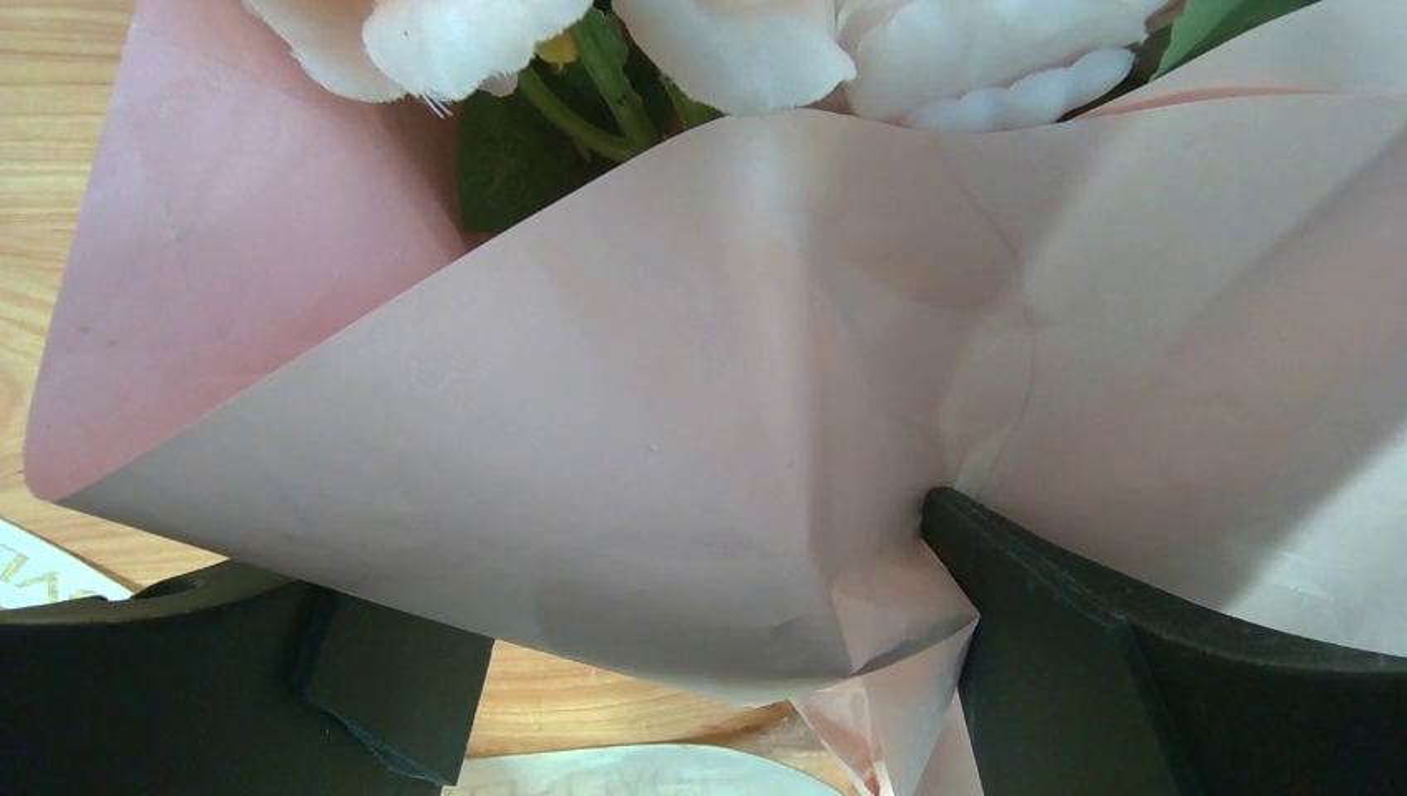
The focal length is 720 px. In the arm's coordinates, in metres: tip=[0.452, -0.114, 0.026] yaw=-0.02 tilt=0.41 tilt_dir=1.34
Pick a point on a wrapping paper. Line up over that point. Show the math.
Wrapping paper: at (588, 435)
Spot straight below the gripper: (712, 494)
Error right in the picture ≈ -0.020 m
Error up in the picture ≈ 0.038 m
Picture right, in the arm's axes = (cos(yaw), sin(yaw)) = (cos(-0.02), sin(-0.02)) = (1.000, -0.020)
Picture up, in the arm's axes = (-sin(yaw), cos(yaw)) = (0.020, 1.000)
Move = error right × picture right + error up × picture up = -0.020 × (1.000, -0.020) + 0.038 × (0.020, 1.000) = (-0.019, 0.038) m
Goal = tip + move = (0.452, -0.114) + (-0.019, 0.038) = (0.433, -0.076) m
Length of the move = √((-0.019)² + 0.038²) = 0.042 m
Lined up before the move (within 0.02 m)? 0.042 ≥ 0.02, so no
